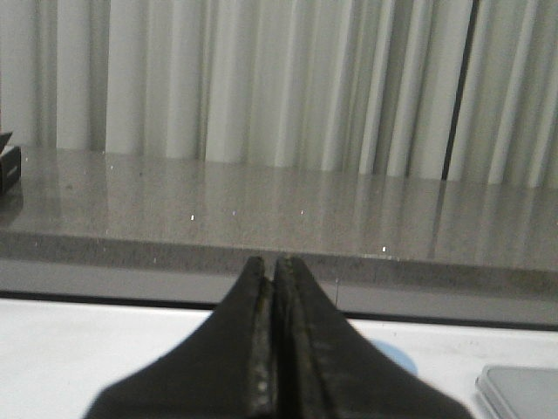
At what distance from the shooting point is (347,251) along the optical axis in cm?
59.9

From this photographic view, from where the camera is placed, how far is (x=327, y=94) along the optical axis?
116.4cm

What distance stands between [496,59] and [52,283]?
1169 millimetres

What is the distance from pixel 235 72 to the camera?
1.13m

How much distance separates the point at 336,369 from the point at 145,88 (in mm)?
1180

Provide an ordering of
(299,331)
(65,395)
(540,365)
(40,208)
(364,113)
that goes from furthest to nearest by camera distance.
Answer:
(364,113)
(40,208)
(540,365)
(65,395)
(299,331)

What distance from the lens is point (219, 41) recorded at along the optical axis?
3.643 ft

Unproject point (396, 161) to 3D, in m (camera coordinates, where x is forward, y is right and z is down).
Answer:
(1.216, 0.331, -0.080)

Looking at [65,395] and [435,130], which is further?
[435,130]

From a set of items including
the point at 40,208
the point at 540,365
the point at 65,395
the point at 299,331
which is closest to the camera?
the point at 299,331

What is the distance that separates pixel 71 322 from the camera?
54.7 cm

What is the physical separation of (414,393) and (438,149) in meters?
1.23

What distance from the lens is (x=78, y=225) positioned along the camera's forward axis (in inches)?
24.08

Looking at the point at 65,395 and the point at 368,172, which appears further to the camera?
the point at 368,172

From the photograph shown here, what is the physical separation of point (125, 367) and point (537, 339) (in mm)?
544

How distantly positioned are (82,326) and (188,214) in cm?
23.2

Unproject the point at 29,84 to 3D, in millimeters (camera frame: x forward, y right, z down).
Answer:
(1126, -654, -276)

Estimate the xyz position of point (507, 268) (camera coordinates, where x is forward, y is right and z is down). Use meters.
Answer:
(0.593, 0.314, 0.108)

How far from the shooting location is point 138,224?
0.64 meters

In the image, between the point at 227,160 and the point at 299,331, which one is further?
the point at 227,160

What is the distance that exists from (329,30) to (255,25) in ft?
0.65

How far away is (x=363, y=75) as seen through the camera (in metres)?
1.17

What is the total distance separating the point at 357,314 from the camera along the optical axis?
0.62 metres
